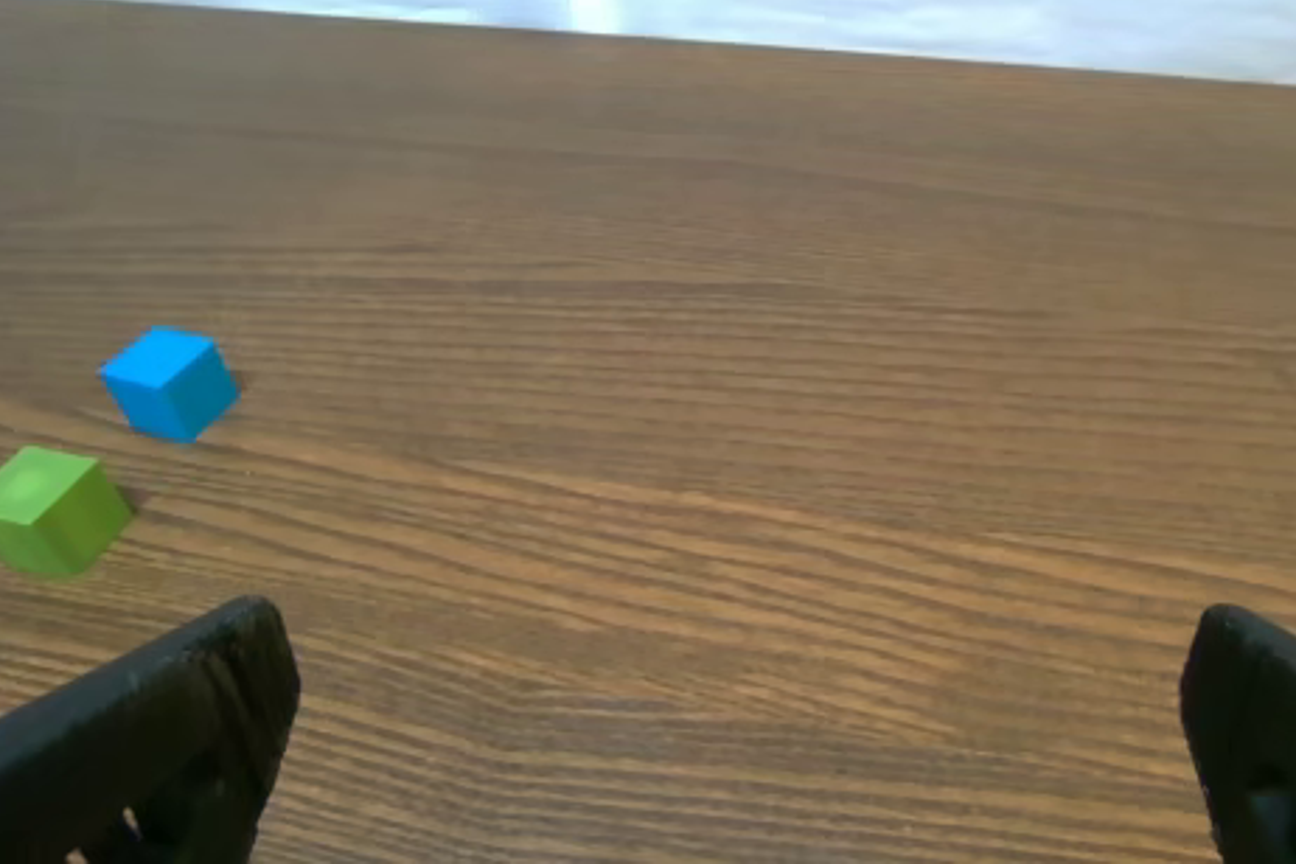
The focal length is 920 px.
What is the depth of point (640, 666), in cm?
25.1
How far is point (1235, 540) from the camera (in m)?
0.285
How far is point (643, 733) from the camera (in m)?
0.236
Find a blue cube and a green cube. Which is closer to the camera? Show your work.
Blue cube: pixel (169, 382), depth ≈ 30.3 cm
Green cube: pixel (46, 511), depth ≈ 26.0 cm
Depths: 26.0 < 30.3
Closer to the camera: green cube
